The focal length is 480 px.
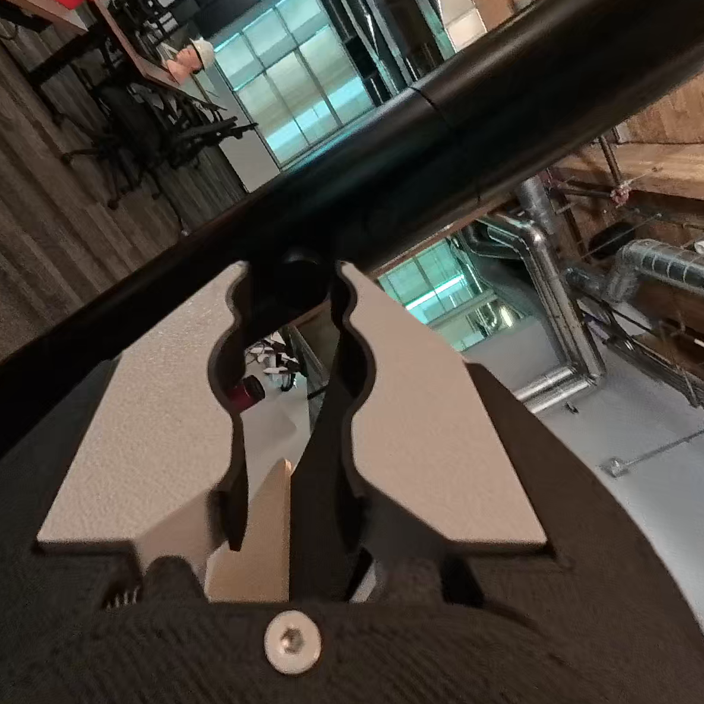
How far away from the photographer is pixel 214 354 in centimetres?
9.3

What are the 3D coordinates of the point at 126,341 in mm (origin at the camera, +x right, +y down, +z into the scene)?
(-82, -4, 161)

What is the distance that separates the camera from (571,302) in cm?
422.1

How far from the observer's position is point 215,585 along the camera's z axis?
70.8cm

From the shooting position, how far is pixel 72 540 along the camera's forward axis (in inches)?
2.40

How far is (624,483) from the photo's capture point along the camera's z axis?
3.948 m

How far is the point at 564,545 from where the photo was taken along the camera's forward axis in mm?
70

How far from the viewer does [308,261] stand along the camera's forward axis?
154 mm

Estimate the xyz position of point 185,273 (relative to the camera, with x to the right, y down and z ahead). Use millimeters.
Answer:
(-59, -28, 157)

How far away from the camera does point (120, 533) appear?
0.063 m

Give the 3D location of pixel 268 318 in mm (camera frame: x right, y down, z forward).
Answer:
(-32, -13, 169)

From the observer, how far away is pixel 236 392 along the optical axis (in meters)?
0.953
